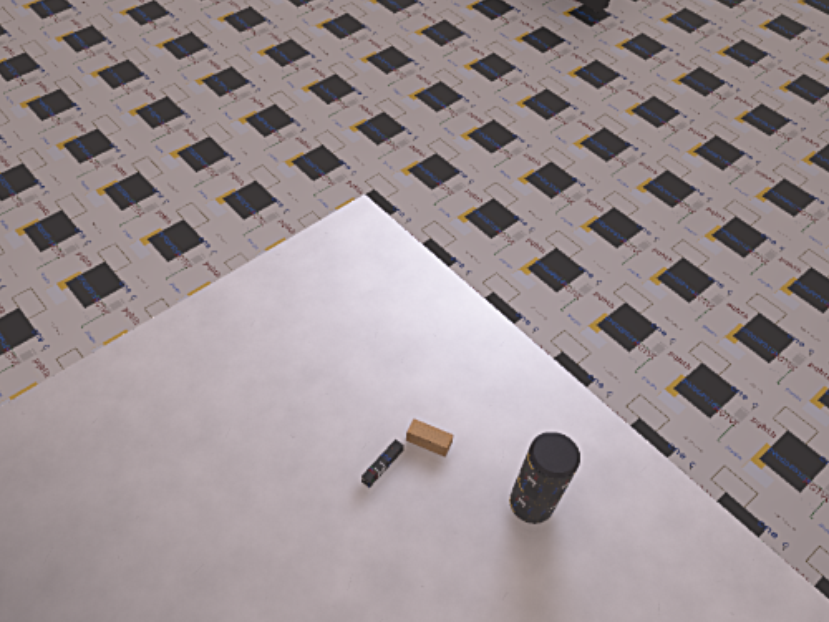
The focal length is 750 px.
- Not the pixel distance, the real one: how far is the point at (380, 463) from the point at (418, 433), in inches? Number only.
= 2
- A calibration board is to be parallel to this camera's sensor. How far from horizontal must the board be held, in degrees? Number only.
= 37
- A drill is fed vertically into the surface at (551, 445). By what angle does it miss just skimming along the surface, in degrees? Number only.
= 90
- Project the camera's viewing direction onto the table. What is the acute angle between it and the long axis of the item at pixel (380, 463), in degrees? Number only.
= 34
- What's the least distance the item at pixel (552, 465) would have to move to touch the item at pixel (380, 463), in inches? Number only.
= 5
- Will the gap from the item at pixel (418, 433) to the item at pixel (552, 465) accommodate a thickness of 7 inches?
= No
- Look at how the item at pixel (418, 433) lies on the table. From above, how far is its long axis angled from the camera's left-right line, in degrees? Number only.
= 23
